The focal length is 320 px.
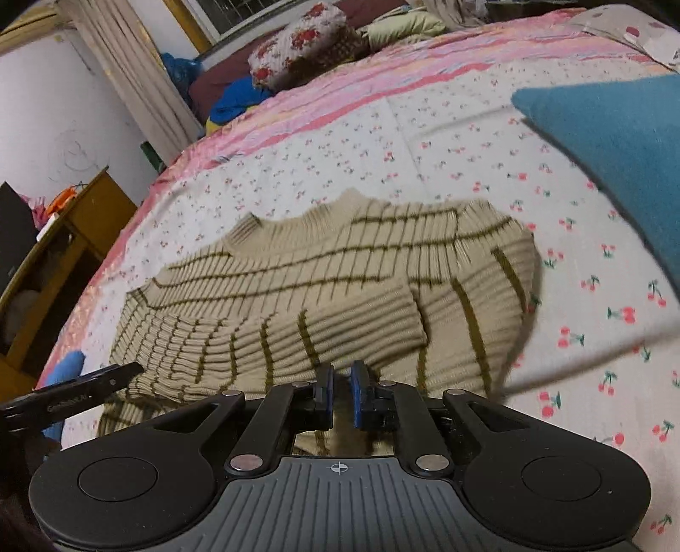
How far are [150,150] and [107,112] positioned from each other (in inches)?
19.68

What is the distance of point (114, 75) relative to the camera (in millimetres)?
1415

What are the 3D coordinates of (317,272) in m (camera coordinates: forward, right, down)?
(0.230, -0.017, -0.015)

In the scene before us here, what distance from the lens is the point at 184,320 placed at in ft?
0.771

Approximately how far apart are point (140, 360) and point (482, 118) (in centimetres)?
44.0

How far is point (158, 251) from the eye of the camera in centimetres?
44.5

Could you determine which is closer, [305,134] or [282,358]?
[282,358]

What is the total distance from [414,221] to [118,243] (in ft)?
2.788

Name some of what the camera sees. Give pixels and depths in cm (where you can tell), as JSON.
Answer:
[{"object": "sweater", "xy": [319, 288], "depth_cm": 21.9}, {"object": "teal garment", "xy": [616, 148]}]

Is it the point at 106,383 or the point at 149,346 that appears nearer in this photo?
the point at 106,383

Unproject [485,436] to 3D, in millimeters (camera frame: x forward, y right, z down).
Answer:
(61, 33, 32)

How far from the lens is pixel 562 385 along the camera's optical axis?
127 millimetres

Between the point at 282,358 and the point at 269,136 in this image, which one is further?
the point at 269,136

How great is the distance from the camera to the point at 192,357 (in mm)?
203

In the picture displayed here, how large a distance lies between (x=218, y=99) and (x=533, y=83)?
2069mm

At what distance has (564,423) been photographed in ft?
0.377

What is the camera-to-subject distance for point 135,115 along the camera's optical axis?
1648 mm

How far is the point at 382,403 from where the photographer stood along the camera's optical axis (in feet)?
0.304
